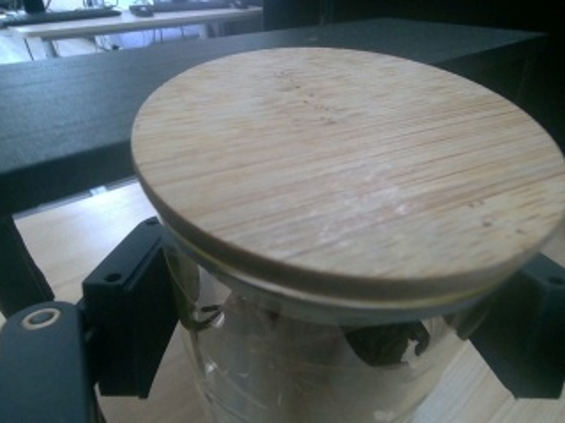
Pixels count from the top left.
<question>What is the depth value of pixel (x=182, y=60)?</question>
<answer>27.3 cm</answer>
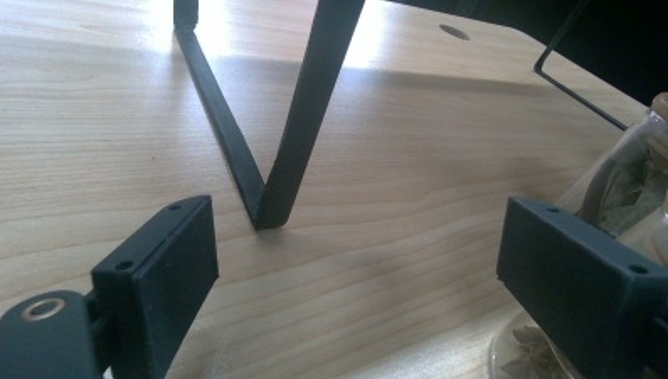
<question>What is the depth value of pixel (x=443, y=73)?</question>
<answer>36.7 cm</answer>
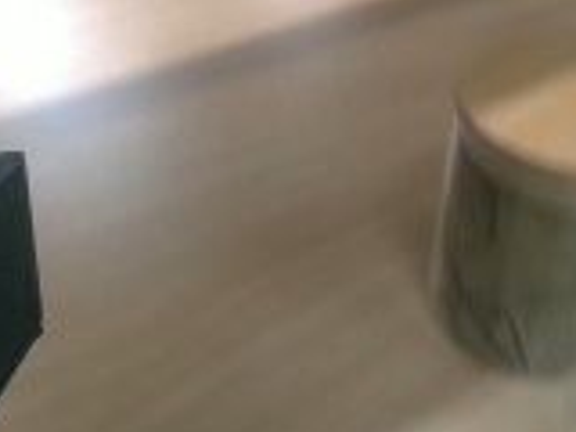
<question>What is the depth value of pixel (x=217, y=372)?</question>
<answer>24.7 cm</answer>
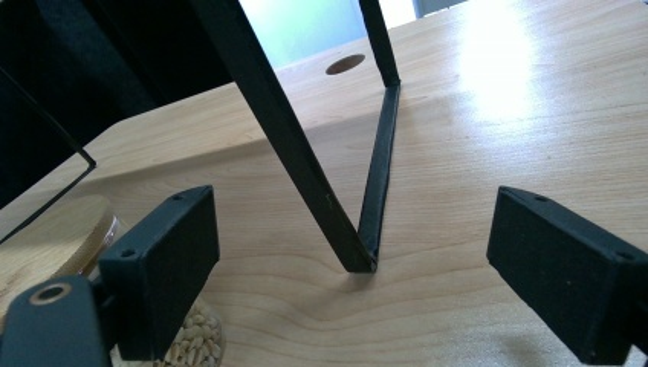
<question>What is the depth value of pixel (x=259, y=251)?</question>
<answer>20.0 cm</answer>
